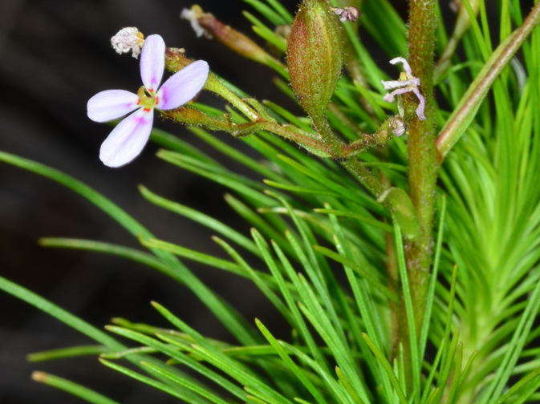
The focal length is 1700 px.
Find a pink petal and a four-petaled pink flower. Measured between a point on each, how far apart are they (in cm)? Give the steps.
Pink petal: at (127, 139), depth ≈ 12.8 cm
Four-petaled pink flower: at (143, 103), depth ≈ 12.9 cm
Gap across the image ≈ 0.3 cm
Depth gap = 12.9 − 12.8 = 0.1 cm
Straight-line distance = √(gap across the image² + depth gap²) = √(0.3² + 0.1²) = 0.3 cm
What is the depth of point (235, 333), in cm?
15.4
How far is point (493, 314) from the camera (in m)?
0.153
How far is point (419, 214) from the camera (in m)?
0.138
